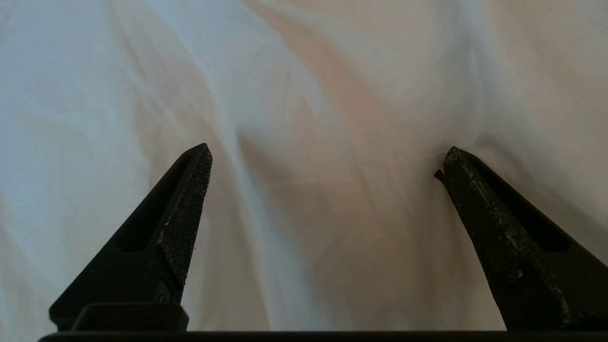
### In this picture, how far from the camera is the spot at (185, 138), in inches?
Approx. 5.5 in

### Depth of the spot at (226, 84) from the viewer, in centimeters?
Approx. 13.8 cm

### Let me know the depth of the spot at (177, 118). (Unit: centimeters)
Approx. 13.9 cm

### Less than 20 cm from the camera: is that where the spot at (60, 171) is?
Yes

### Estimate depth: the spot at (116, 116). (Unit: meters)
Approx. 0.146 m

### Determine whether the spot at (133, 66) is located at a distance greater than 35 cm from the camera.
No

